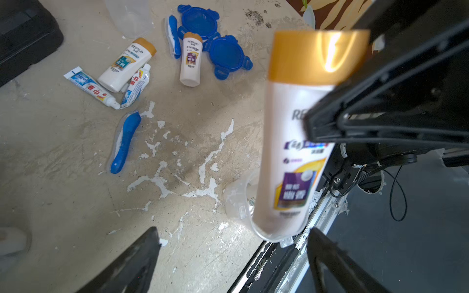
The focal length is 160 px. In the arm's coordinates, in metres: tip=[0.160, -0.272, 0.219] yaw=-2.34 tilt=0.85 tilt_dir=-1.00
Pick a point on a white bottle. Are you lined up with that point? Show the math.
White bottle: pixel (137, 54)
Where the gripper would land if lowered vertically: (202, 219)
Error right in the image ≈ -0.142 m
Error up in the image ≈ 0.276 m
Image right, in the arm's axes = (cos(yaw), sin(yaw)) = (cos(-2.34), sin(-2.34)) = (-0.696, -0.718)
Image up, in the arm's axes = (-sin(yaw), cos(yaw)) = (0.718, -0.696)
Move = error right × image right + error up × image up = -0.142 × (-0.696, -0.718) + 0.276 × (0.718, -0.696) = (0.297, -0.090) m
Goal = tip + move = (0.160, -0.272) + (0.297, -0.090) = (0.457, -0.362) m
Length of the move = √(0.297² + (-0.090)²) = 0.310 m
Lined up (within 0.02 m)? 0.310 ≥ 0.02, so no
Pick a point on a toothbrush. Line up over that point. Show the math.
Toothbrush: pixel (170, 21)
Where the gripper would land if lowered vertically: (202, 219)
Error right in the image ≈ -0.097 m
Error up in the image ≈ 0.382 m
Image right, in the arm's axes = (cos(yaw), sin(yaw)) = (cos(-2.34), sin(-2.34)) = (-0.696, -0.718)
Image up, in the arm's axes = (-sin(yaw), cos(yaw)) = (0.718, -0.696)
Move = error right × image right + error up × image up = -0.097 × (-0.696, -0.718) + 0.382 × (0.718, -0.696) = (0.342, -0.196) m
Goal = tip + move = (0.160, -0.272) + (0.342, -0.196) = (0.502, -0.468) m
Length of the move = √(0.342² + (-0.196)²) = 0.394 m
Lined up before moving (within 0.02 m)? 0.394 ≥ 0.02, so no
